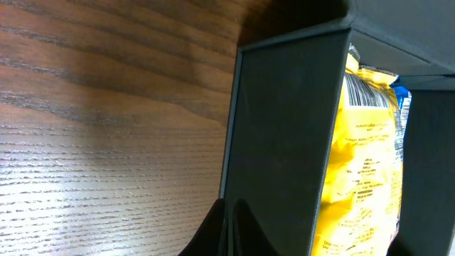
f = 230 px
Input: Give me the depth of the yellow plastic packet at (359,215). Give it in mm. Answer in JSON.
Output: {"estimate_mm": 123}
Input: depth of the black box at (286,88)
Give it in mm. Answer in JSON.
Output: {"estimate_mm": 120}
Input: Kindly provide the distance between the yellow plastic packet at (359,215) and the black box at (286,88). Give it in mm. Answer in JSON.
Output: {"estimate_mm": 78}
